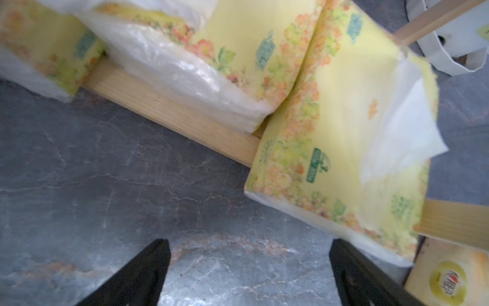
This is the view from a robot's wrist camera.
To grasp the round emblem at column 447, row 282, the jaws have to slide right.
The side of the gripper that the lemon-yellow tissue pack at column 344, row 127 is on is the right.
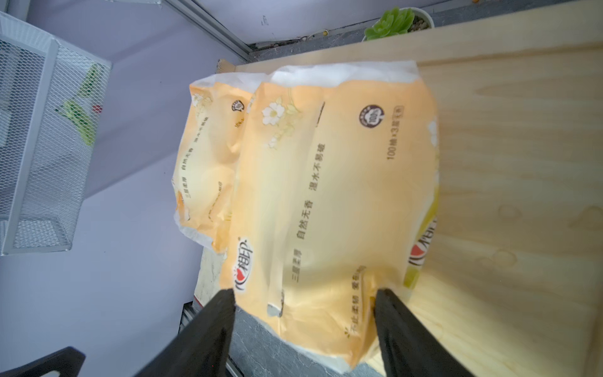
To grasp the small succulent at column 395, row 19, the jaws have to slide right.
